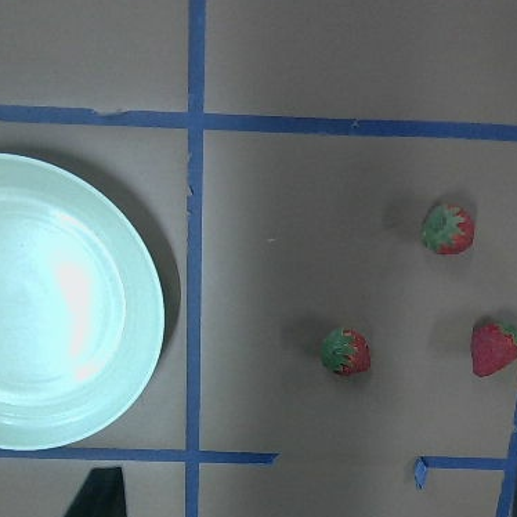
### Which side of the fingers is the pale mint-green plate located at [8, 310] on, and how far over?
Left: 19.3 cm

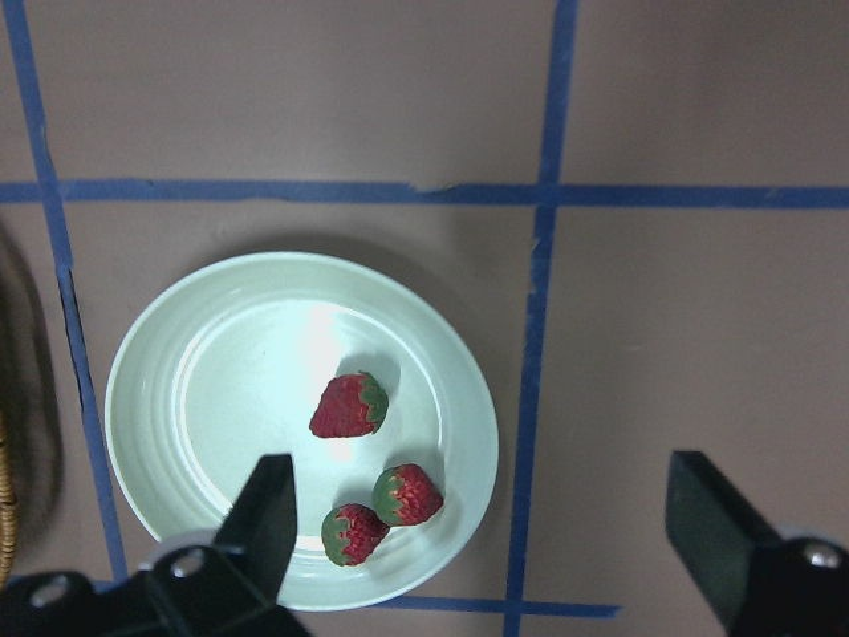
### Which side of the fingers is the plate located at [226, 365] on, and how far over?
Left: 12.1 cm

